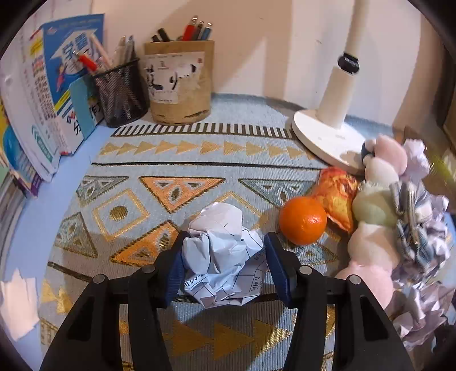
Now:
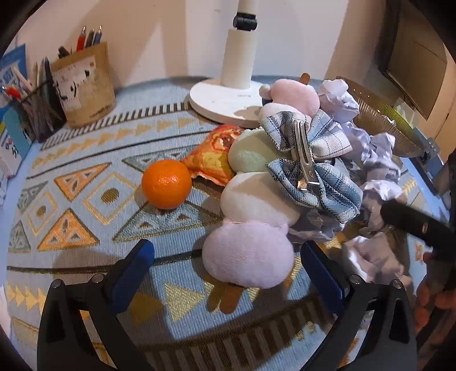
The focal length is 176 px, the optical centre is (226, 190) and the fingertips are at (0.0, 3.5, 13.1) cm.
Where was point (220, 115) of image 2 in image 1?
[328, 155]
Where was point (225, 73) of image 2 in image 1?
[323, 109]
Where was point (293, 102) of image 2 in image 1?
[393, 161]
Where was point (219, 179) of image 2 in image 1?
[342, 223]
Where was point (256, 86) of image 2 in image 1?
[345, 127]
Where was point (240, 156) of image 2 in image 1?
[368, 209]
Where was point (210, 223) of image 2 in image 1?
[330, 261]
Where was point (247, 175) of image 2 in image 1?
[372, 226]
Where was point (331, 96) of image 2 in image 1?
[413, 155]
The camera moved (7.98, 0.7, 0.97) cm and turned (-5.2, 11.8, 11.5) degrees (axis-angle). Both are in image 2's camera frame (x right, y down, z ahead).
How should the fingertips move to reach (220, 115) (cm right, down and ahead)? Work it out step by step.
Match in image 1: (328, 155)
Lens distortion: too large to triangulate
Estimated depth ≈ 19.1 cm
Right of the camera ≈ -0.7 cm
Down from the camera ≈ -8.8 cm
From the fingertips = (right, down, depth) - fingertips = (-0.7, -8.8, 19.1) - (0.0, 3.5, 13.1) = (-0.7, -12.3, 6.0) cm
Between the fingers? no
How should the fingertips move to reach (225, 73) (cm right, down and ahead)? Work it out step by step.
Match in image 1: (323, 109)
Lens distortion: too large to triangulate
Estimated depth ≈ 23.0 cm
Right of the camera ≈ -0.3 cm
Down from the camera ≈ -18.3 cm
From the fingertips = (right, down, depth) - fingertips = (-0.3, -18.3, 23.0) - (0.0, 3.5, 13.1) = (-0.3, -21.8, 9.9) cm
Between the fingers? no
